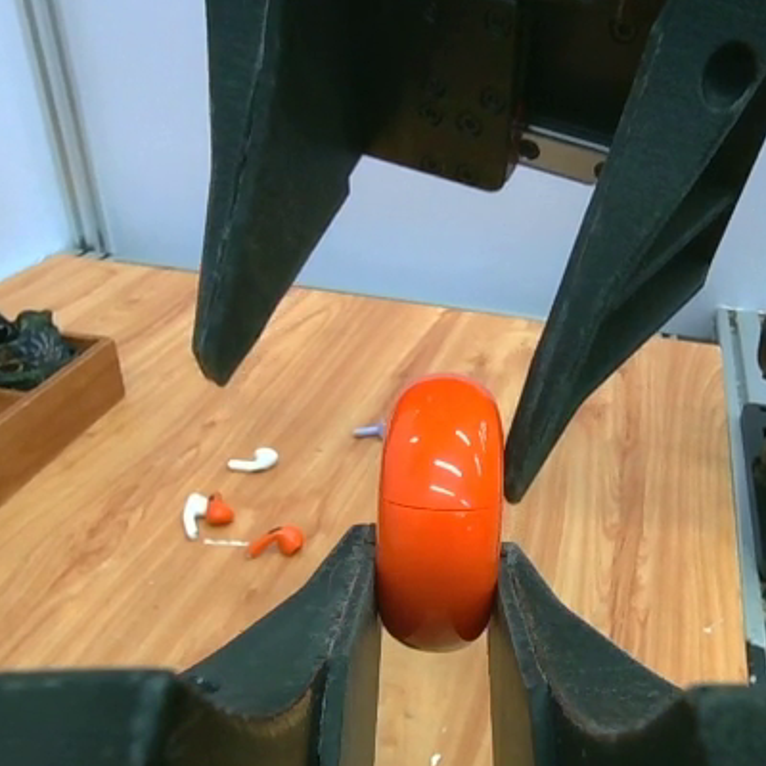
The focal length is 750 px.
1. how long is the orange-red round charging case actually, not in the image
approximately 4.4 cm
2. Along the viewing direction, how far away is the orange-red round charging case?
approximately 11.2 cm
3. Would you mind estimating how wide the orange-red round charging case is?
approximately 1.9 cm
